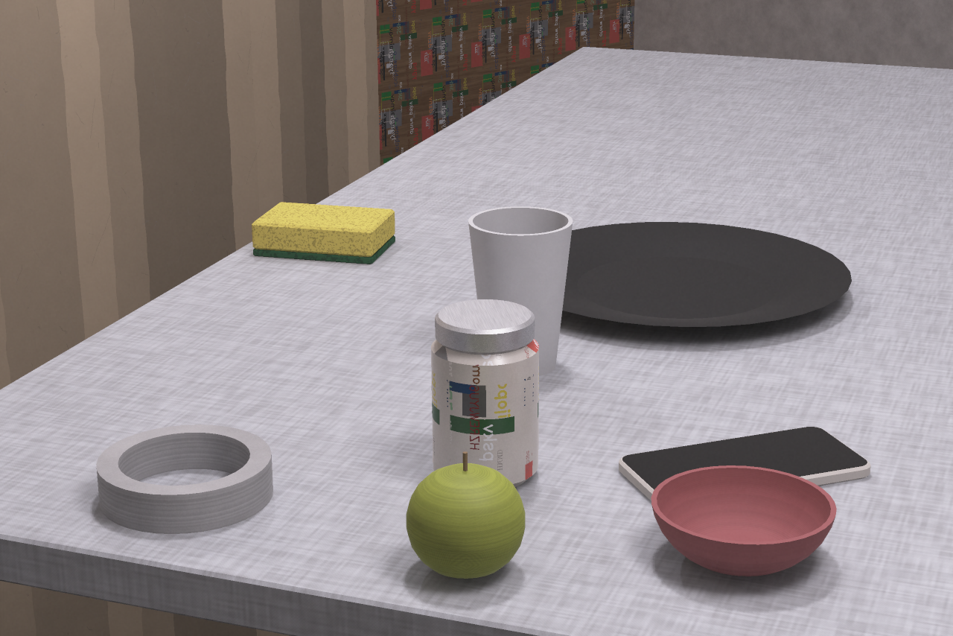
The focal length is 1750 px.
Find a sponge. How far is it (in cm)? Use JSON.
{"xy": [324, 232], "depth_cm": 144.7}
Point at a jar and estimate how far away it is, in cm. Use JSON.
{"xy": [486, 387], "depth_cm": 99.7}
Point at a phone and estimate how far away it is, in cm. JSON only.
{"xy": [762, 450], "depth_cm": 106.0}
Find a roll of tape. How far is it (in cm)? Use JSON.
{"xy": [185, 500], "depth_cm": 97.0}
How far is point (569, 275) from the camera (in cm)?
139.5
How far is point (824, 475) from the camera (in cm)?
102.8
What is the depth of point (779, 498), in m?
0.97
